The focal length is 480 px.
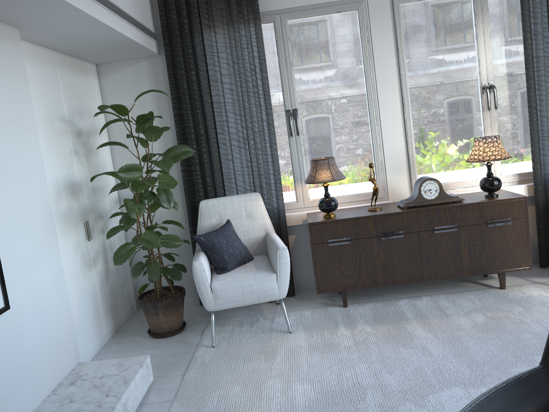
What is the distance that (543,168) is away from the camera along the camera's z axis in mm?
3357

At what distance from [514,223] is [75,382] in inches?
106

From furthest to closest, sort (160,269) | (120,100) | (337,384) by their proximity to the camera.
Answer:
(120,100)
(160,269)
(337,384)

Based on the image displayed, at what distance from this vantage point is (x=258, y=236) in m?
3.33

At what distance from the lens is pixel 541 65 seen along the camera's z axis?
10.7 ft

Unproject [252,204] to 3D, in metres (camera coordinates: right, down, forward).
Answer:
(-0.15, 0.12, 3.31)

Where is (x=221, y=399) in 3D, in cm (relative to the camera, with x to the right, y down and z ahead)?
(-25, 101, 225)

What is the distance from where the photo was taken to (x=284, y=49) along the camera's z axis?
3441mm

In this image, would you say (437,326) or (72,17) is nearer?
(72,17)

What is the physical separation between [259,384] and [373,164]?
158 centimetres

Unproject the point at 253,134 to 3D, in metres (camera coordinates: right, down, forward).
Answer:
(-0.15, -0.37, 3.38)

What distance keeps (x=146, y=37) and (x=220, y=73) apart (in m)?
0.54

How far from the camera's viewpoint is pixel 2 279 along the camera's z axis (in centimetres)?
195

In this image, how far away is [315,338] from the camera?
2763 mm

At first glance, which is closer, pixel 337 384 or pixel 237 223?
pixel 337 384

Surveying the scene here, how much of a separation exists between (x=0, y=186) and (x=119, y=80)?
1668 millimetres

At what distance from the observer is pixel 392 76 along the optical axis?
11.3ft

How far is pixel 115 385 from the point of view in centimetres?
221

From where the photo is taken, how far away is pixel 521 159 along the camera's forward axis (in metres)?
3.49

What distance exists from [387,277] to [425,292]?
36cm

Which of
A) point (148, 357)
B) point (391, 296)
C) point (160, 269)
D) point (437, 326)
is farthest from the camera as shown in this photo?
point (391, 296)

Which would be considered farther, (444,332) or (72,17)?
(444,332)

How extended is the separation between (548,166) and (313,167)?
1.68 m
